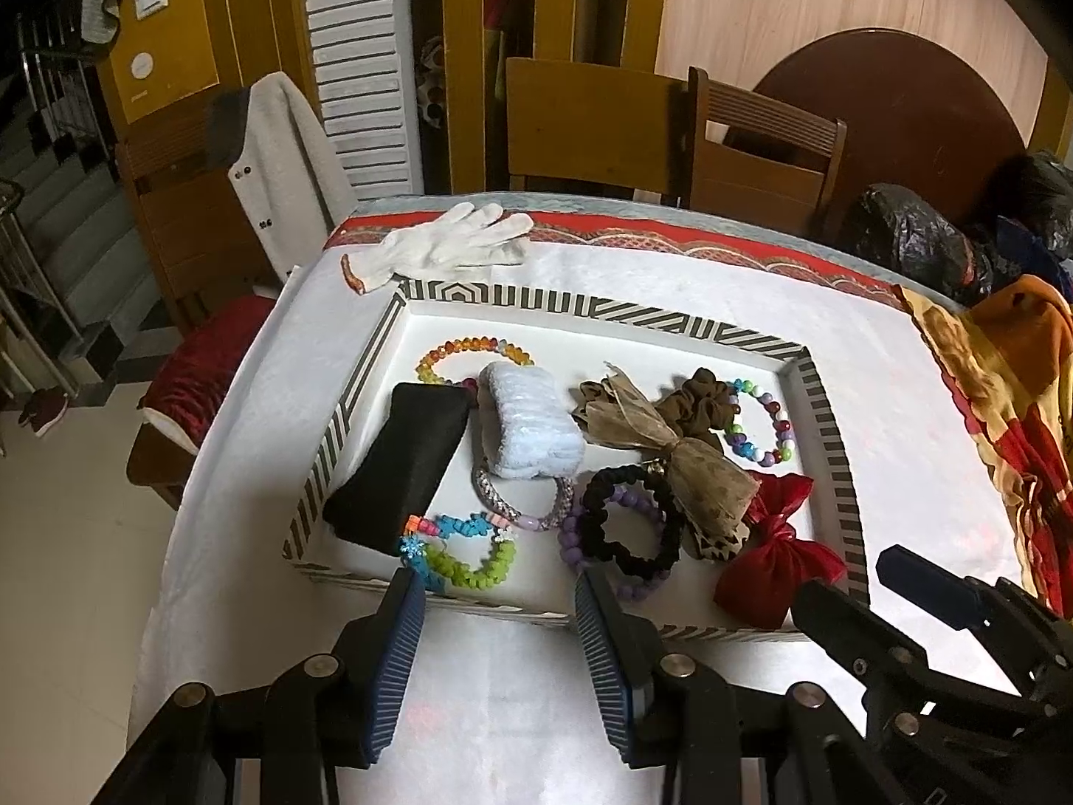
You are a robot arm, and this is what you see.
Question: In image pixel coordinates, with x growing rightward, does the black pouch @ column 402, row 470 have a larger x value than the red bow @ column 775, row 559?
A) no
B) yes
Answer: A

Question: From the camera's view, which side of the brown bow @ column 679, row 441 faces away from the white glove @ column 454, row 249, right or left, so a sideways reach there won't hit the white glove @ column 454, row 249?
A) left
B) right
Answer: B

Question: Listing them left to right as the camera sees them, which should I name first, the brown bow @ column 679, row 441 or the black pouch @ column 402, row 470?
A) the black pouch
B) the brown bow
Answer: A

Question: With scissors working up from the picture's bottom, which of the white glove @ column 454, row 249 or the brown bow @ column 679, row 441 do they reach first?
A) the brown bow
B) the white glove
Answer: A

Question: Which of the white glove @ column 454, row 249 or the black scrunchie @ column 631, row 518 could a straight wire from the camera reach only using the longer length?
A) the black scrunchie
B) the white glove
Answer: B

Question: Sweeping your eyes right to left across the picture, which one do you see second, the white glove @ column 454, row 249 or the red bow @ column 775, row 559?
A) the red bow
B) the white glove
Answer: B

